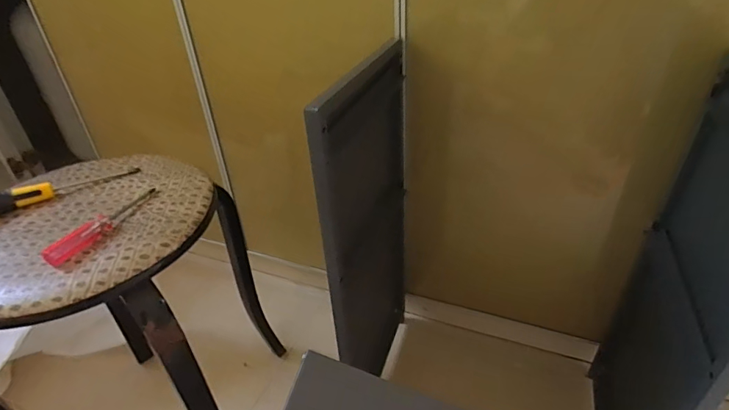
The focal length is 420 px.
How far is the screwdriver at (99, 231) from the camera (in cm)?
44.8
